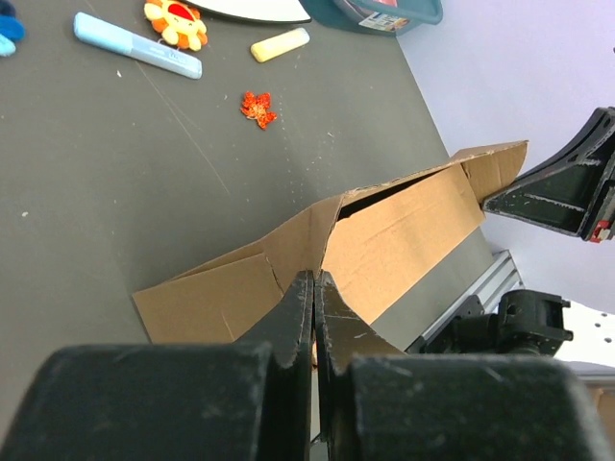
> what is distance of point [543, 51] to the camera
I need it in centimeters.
Estimated at 65.9 cm.
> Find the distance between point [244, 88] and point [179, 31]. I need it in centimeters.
Just about 9.2 cm.
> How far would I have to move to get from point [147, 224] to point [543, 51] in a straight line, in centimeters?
71.8 cm
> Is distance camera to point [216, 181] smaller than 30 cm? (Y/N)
N.
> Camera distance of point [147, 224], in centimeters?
That's 33.1 cm.
